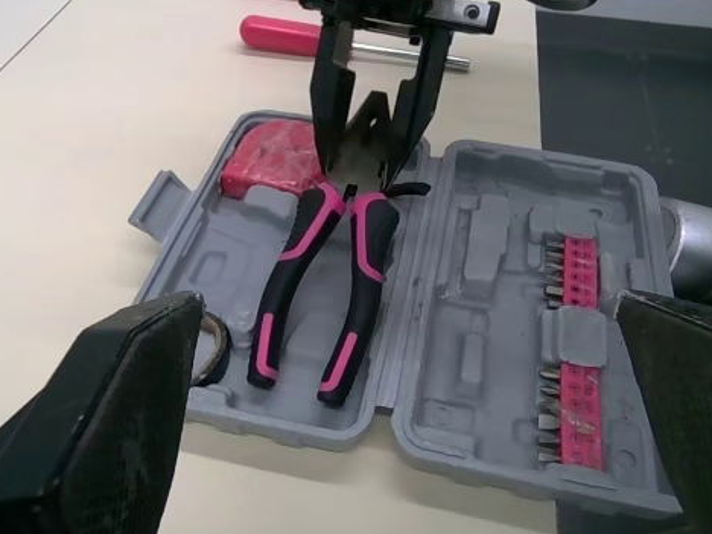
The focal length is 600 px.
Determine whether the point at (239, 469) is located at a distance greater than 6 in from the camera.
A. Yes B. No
A. Yes

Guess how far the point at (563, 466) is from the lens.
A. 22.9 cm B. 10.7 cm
A. 22.9 cm

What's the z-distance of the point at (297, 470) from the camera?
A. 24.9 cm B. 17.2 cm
A. 24.9 cm

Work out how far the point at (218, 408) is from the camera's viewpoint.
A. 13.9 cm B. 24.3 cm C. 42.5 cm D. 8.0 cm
B. 24.3 cm

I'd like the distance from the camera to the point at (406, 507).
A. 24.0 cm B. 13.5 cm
A. 24.0 cm

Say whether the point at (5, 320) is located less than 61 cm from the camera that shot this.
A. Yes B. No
A. Yes

